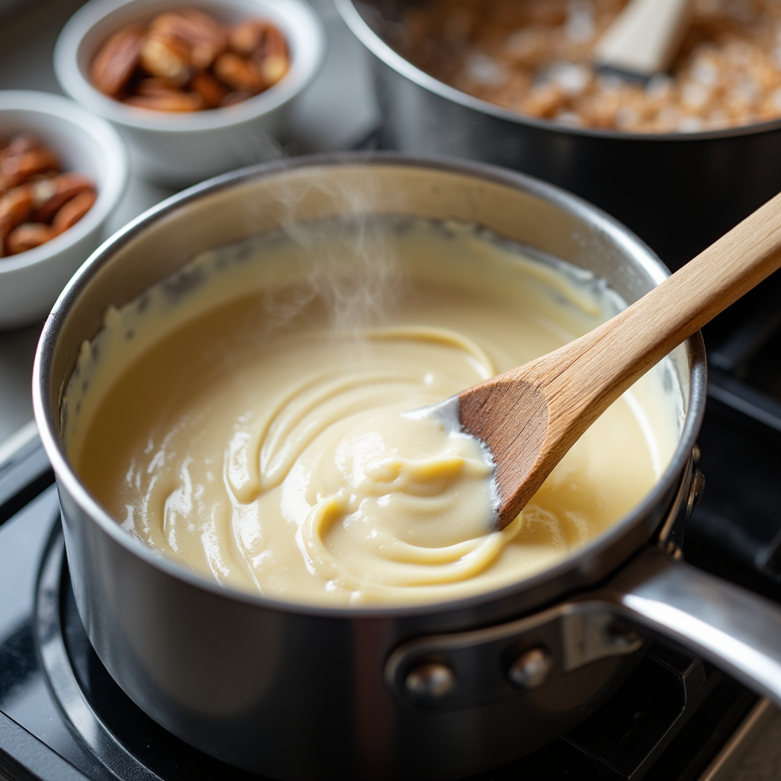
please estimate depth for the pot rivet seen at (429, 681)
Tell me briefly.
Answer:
It's 33.4 cm away.
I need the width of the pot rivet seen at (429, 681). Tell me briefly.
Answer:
About 1.2 cm across.
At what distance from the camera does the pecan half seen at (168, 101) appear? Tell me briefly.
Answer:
That's 54.7 cm.
